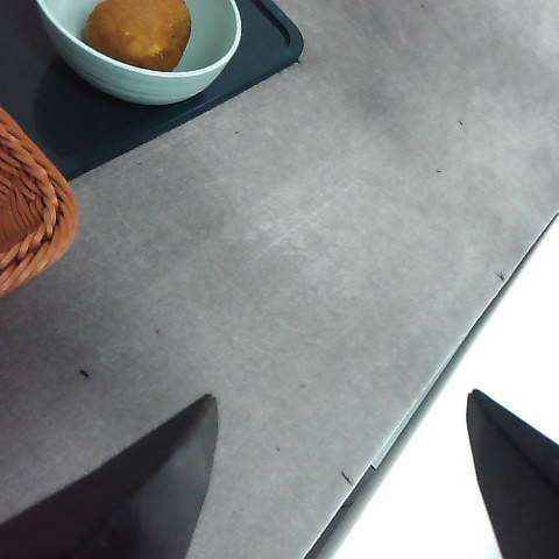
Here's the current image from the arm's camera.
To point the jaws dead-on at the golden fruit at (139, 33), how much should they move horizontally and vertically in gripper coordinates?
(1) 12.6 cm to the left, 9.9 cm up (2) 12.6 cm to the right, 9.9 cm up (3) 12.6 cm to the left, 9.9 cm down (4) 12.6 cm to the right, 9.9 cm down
(1) 12.6 cm to the left, 9.9 cm up
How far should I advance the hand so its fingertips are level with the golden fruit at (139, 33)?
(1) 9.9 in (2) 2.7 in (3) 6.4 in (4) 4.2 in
(1) 9.9 in
